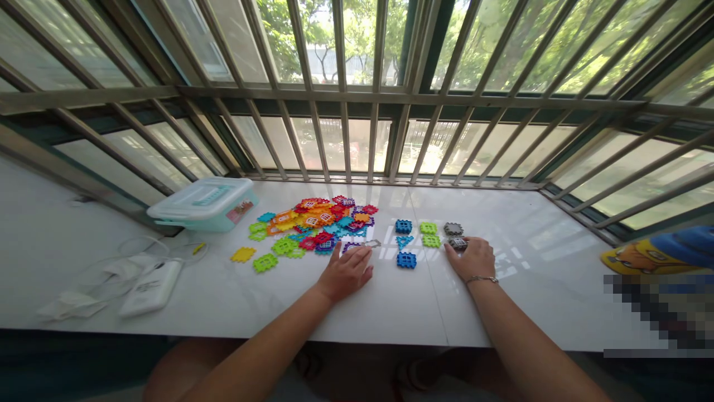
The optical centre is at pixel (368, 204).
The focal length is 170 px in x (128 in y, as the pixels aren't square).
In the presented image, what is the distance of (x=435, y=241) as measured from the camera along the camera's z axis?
1.792ft

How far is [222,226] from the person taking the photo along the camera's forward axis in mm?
536

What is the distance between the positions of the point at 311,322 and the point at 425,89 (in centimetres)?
84.3

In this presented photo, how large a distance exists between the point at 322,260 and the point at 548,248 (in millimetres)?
1061

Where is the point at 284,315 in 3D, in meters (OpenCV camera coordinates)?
(-0.155, 0.271, 0.319)

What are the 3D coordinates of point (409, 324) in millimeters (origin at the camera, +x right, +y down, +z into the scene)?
(90, 345, 376)

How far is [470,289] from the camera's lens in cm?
41.1

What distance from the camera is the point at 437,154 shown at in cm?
516.4

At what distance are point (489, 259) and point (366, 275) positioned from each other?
321mm

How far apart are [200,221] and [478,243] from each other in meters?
0.776

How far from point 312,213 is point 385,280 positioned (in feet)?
1.155

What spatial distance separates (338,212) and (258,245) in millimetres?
275

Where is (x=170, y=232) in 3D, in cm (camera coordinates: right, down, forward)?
(-62.8, 11.8, 54.7)

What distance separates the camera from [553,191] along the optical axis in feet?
2.573

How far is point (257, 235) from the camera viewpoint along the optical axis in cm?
55.1

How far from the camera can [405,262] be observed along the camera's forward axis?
18.76 inches

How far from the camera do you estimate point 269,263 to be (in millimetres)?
471

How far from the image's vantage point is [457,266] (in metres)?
0.460
